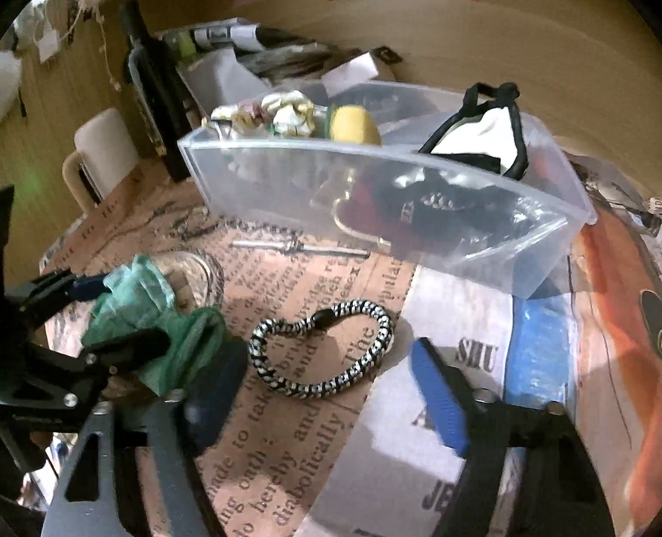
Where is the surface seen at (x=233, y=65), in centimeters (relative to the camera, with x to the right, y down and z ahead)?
(-11.9, -25.0, 24.4)

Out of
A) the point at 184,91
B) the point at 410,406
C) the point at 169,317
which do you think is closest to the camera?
the point at 410,406

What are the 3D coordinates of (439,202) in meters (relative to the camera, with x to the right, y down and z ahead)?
(0.052, -0.032, 0.118)

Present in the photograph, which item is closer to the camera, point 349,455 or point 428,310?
point 349,455

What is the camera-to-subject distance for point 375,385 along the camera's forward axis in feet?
0.37

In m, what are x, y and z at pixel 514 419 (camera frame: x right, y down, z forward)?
(0.058, 0.047, 0.060)

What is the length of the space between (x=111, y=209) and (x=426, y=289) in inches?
15.50

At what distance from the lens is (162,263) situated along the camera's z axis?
7.56 inches

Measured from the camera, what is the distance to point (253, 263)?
0.588 feet

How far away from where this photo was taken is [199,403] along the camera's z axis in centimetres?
6.6

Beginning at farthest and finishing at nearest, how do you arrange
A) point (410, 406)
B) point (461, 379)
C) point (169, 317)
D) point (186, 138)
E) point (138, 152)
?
point (138, 152)
point (186, 138)
point (169, 317)
point (410, 406)
point (461, 379)

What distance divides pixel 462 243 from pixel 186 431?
5.74 inches

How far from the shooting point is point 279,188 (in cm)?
16.1

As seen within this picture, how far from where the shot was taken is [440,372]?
3.36 inches

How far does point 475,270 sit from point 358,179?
84mm

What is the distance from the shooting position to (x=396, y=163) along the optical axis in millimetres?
112

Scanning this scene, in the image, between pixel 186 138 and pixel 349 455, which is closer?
pixel 349 455

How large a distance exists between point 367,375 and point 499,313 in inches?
3.24

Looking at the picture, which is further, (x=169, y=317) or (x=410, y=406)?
(x=169, y=317)

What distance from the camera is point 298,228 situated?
0.19 m

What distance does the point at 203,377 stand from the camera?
3.01 inches

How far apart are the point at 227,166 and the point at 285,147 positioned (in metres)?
0.05
